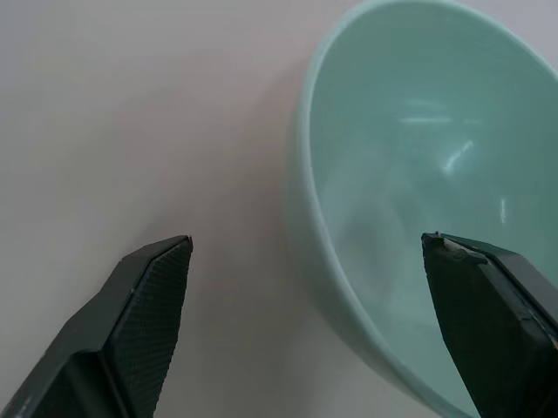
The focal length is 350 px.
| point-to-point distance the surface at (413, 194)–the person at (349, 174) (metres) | not in this picture |
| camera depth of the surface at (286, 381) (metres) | 0.110 |
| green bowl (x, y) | (410, 175) |
